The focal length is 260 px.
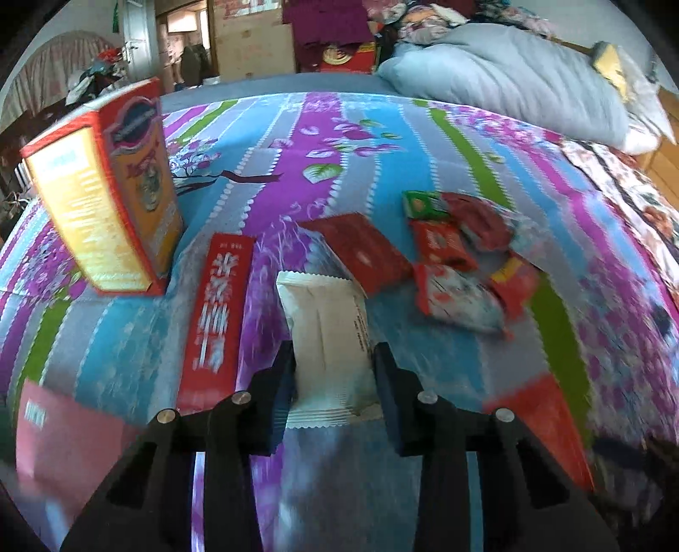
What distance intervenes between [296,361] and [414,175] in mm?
242

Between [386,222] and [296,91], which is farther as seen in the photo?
[296,91]

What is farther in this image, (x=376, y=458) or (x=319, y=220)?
(x=319, y=220)

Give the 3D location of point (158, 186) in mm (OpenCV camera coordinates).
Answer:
(-132, -71, 149)

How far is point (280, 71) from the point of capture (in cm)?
104.8

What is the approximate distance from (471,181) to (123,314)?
0.378 meters

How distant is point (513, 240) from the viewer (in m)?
0.205

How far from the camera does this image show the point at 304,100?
17.68 inches

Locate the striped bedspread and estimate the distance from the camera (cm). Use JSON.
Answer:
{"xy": [297, 140], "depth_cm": 30.5}

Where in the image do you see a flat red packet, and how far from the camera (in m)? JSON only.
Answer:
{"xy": [361, 251], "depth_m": 0.180}

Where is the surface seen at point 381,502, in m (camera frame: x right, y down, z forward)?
(0.020, 0.102, 0.088)

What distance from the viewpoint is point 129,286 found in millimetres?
149

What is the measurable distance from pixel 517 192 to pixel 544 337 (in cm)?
22.1

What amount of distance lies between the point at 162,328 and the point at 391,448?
0.154 meters

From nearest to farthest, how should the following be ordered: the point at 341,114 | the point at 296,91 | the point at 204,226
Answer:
the point at 204,226, the point at 341,114, the point at 296,91

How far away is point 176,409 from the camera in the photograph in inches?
4.36

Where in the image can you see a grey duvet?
[509,81]

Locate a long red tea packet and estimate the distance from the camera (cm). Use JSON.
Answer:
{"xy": [219, 314], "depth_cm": 14.8}

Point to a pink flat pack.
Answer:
(64,433)

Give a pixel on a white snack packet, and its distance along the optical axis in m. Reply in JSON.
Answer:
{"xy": [327, 336], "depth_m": 0.115}

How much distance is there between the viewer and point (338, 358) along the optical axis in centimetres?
11.0

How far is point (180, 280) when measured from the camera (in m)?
0.162

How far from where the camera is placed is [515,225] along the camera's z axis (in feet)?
0.726
